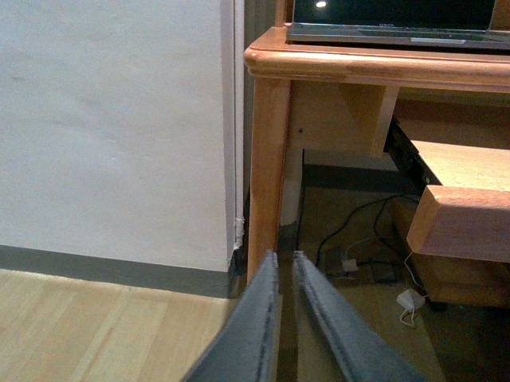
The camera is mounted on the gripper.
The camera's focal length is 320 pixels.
Question: The desk leg at (267, 159) is how far from the camera in cm?
Answer: 37.3 cm

